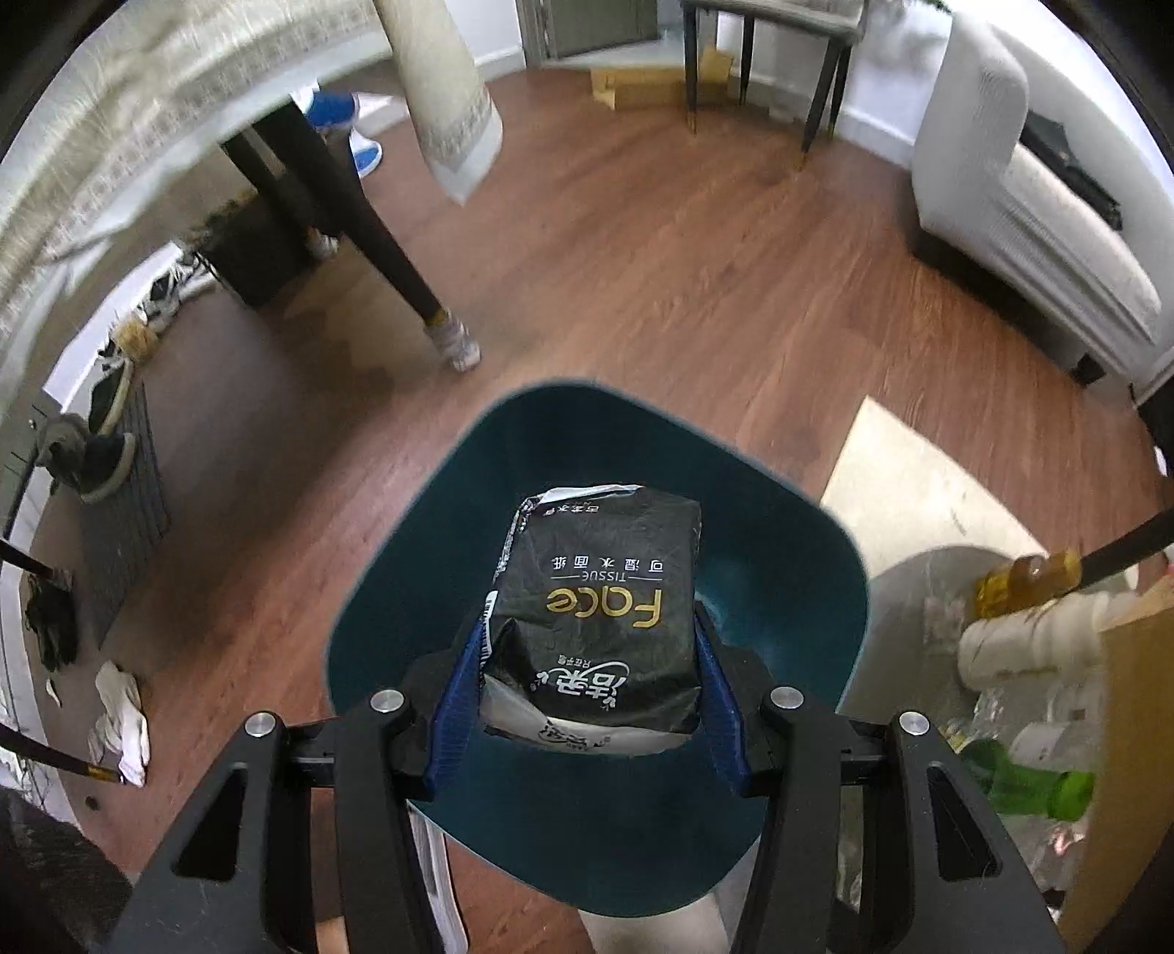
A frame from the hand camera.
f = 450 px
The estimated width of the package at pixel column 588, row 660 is 5 centimeters.
